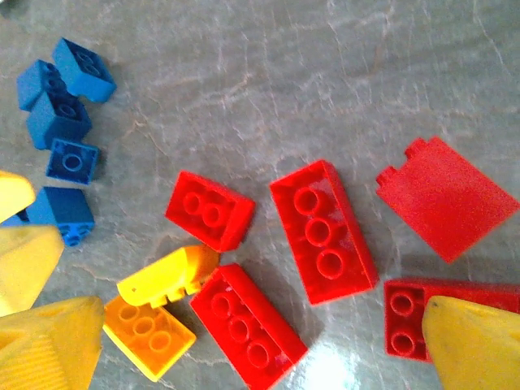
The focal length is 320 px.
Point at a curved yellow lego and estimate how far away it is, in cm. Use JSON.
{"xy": [177, 275], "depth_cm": 18.0}
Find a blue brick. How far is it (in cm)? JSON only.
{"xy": [85, 75], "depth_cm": 24.4}
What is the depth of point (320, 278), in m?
0.156
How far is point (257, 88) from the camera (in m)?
0.199
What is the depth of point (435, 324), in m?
0.087
